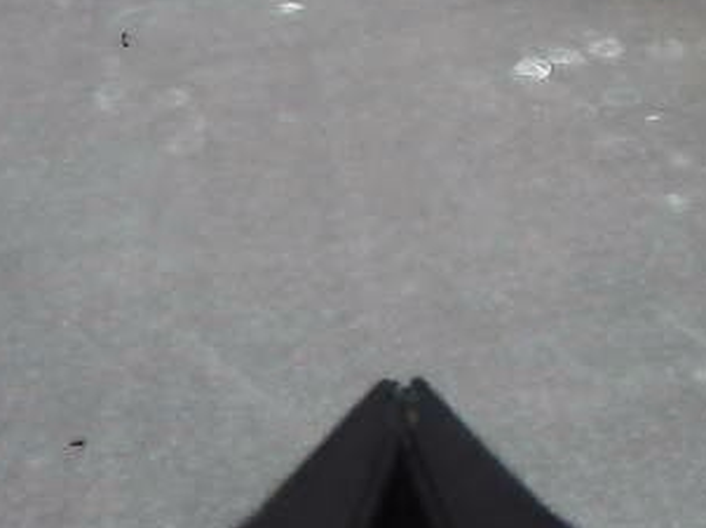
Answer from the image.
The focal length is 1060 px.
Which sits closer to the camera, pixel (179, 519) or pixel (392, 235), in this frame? Pixel (179, 519).
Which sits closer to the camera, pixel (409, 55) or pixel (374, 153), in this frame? Pixel (374, 153).
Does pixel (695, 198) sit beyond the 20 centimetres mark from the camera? Yes.
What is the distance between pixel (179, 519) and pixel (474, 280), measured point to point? About 11.5 centimetres.
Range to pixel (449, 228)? About 34.7 centimetres.
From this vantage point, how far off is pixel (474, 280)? About 32.5 centimetres.
